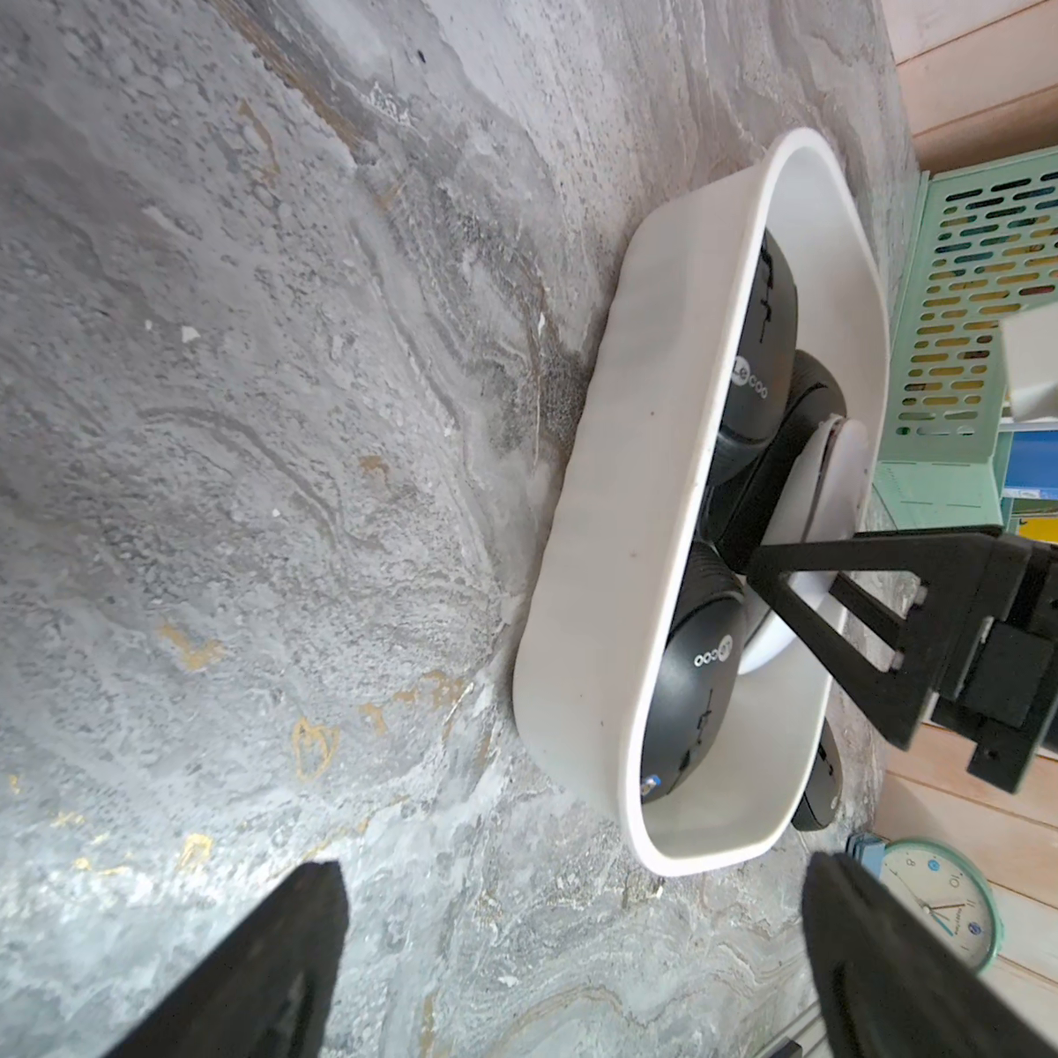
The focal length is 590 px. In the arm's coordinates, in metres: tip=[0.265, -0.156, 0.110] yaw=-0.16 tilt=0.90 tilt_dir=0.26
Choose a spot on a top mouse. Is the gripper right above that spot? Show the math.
Top mouse: pixel (756, 398)
Spot straight below the gripper: (300, 707)
Error right in the picture ≈ 0.133 m
Error up in the picture ≈ 0.079 m
Picture right, in the arm's axes = (cos(yaw), sin(yaw)) = (cos(-0.16), sin(-0.16)) = (0.987, -0.159)
Picture up, in the arm's axes = (-sin(yaw), cos(yaw)) = (0.159, 0.987)
Move = error right × picture right + error up × picture up = 0.133 × (0.987, -0.159) + 0.079 × (0.159, 0.987) = (0.144, 0.057) m
New position = tip + move = (0.265, -0.156) + (0.144, 0.057) = (0.409, -0.099) m
Length of the move = √(0.144² + 0.057²) = 0.155 m
Lined up (within 0.02 m)? 0.155 ≥ 0.02, so no
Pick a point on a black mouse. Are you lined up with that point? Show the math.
Black mouse: pixel (821, 817)
Spot straight below the gripper: (300, 707)
Error right in the picture ≈ 0.344 m
Error up in the picture ≈ -0.179 m
Picture right, in the arm's axes = (cos(yaw), sin(yaw)) = (cos(-0.16), sin(-0.16)) = (0.987, -0.159)
Picture up, in the arm's axes = (-sin(yaw), cos(yaw)) = (0.159, 0.987)
Move = error right × picture right + error up × picture up = 0.344 × (0.987, -0.159) + (-0.179) × (0.159, 0.987) = (0.311, -0.231) m
New position = tip + move = (0.265, -0.156) + (0.311, -0.231) = (0.576, -0.387) m
Length of the move = √(0.311² + (-0.231)²) = 0.387 m
Lined up (within 0.02 m)? 0.387 ≥ 0.02, so no
